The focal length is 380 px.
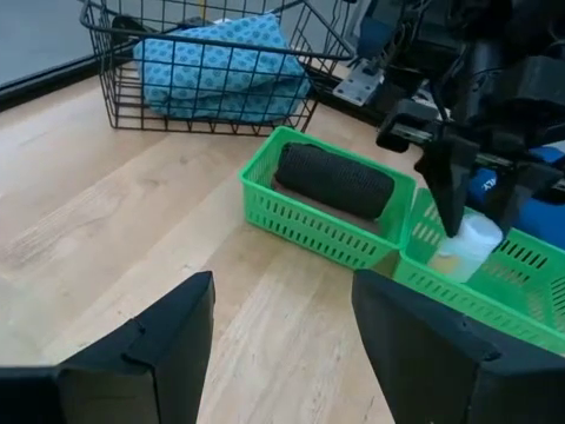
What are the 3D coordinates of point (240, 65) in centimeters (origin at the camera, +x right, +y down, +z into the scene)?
(-5.1, -17.5, 45.3)

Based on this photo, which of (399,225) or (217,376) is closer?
(217,376)

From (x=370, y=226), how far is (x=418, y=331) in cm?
29.9

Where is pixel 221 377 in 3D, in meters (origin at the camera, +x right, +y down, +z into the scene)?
(-0.044, 0.119, 0.269)

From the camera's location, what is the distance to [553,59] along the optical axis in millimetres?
292

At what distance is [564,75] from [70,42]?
2845 millimetres

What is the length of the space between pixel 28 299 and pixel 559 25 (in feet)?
1.494

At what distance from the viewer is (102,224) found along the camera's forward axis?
0.336 meters

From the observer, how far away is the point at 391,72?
0.570 m

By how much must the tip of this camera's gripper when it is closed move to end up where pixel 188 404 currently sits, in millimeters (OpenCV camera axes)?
(-20, 20, -33)

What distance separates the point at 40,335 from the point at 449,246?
0.322m

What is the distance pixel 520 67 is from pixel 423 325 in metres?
0.306

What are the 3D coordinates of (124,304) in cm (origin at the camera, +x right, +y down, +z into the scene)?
(-12.4, 7.2, 28.7)

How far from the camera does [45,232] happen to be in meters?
0.313

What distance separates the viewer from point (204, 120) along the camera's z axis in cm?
49.0

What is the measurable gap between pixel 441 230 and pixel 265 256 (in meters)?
0.190

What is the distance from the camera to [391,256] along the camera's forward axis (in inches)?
13.29

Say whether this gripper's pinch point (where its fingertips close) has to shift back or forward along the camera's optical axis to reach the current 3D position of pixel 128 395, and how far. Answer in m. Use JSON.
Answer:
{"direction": "back", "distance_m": 0.062}

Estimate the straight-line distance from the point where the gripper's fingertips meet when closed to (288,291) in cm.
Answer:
23.5

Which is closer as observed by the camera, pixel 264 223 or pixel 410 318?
pixel 410 318

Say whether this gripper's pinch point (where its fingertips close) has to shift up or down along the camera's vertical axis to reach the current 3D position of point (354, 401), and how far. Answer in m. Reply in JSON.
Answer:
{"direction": "down", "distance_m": 0.119}

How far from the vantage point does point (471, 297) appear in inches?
12.29

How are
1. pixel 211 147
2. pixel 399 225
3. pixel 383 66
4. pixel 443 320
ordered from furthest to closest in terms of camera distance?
pixel 383 66
pixel 211 147
pixel 399 225
pixel 443 320

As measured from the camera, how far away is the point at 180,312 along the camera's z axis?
0.075 m

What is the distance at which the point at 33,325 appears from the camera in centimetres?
25.6

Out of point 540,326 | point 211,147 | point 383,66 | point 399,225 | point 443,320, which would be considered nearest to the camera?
point 443,320
